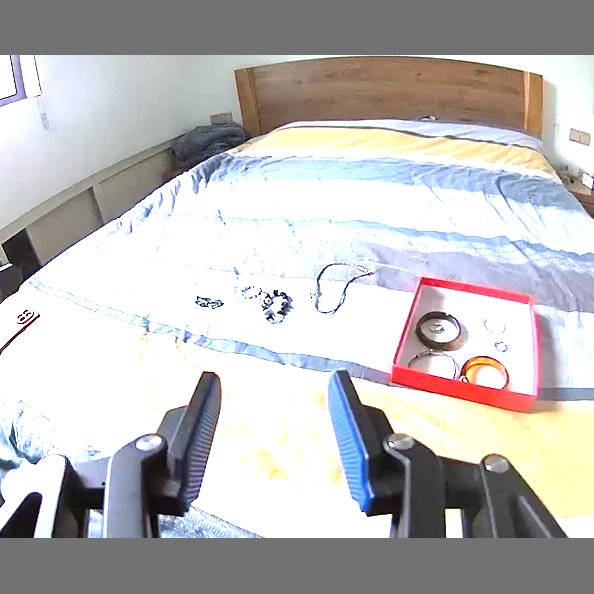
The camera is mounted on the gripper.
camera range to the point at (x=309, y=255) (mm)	691
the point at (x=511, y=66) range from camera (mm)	1221
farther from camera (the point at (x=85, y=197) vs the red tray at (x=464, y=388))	point at (x=85, y=197)
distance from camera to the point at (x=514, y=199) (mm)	906
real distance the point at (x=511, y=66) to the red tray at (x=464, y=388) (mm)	1911
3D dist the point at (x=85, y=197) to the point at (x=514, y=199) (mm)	1901
